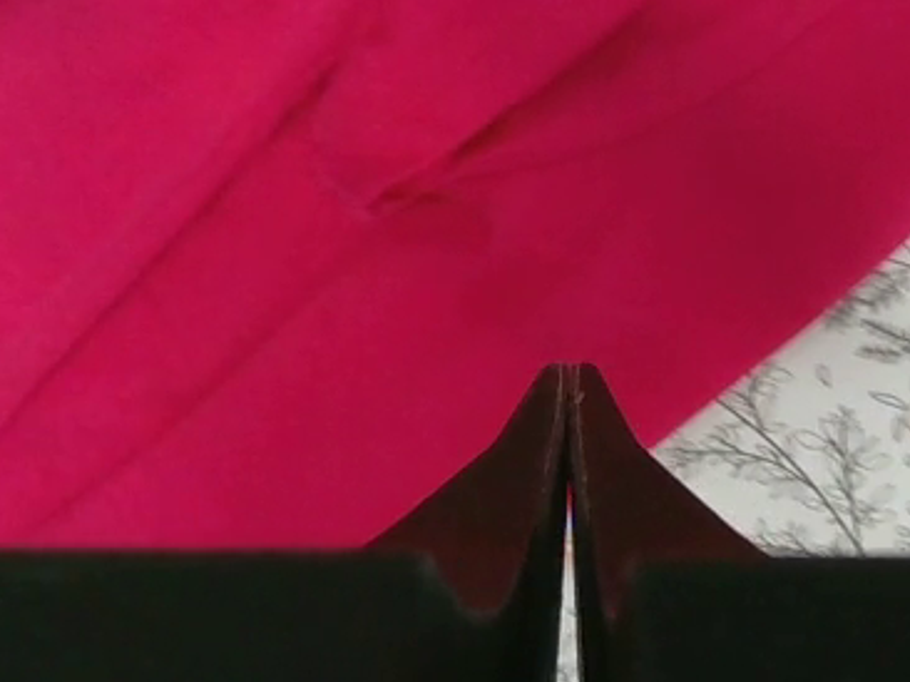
Q1. pointing line of jaws within 2 cm of the magenta cloth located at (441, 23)
Write 1 for yes and 0 for no.
A1. 0

Q2. How much reach is still needed along the approach axis to get level with the magenta cloth? Reply in plain English.
A2. Approximately 11.6 cm.

